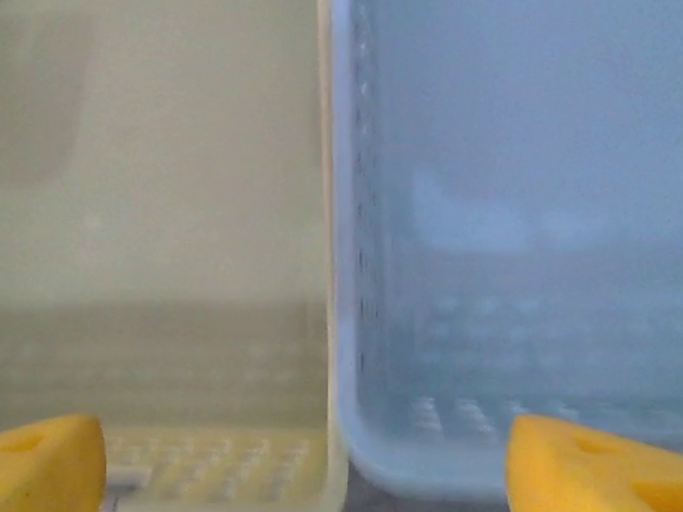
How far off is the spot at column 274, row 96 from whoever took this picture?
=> 256mm
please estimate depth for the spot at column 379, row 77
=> 255mm
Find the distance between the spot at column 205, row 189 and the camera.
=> 254mm
